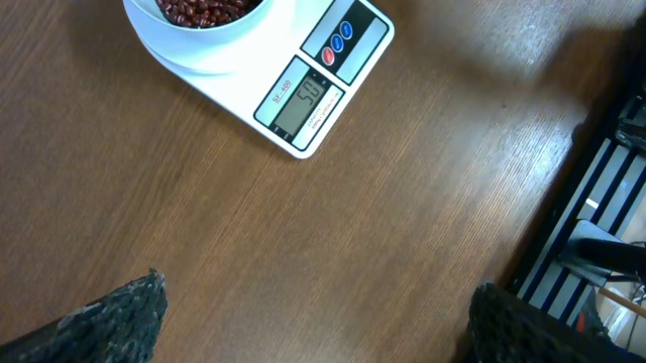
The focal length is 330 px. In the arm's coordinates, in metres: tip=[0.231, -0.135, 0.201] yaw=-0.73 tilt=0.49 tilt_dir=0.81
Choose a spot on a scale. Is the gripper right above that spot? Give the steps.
Scale: pixel (284, 75)
Spot straight below the gripper: (317, 226)
Offset right in the image ≈ -0.032 m
Offset up in the image ≈ 0.134 m
Image right, in the arm's axes = (cos(yaw), sin(yaw)) = (cos(-0.73), sin(-0.73)) = (0.745, -0.667)
Image up, in the arm's axes = (-sin(yaw), cos(yaw)) = (0.667, 0.745)
Move = offset right · image right + offset up · image up = -0.032 · (0.745, -0.667) + 0.134 · (0.667, 0.745) = (0.066, 0.121) m
Target = tip + move = (0.231, -0.135) + (0.066, 0.121) = (0.297, -0.014) m
Distance to move = √(0.066² + 0.121²) = 0.138 m
Lined up (within 0.02 m)? 0.138 ≥ 0.02, so no
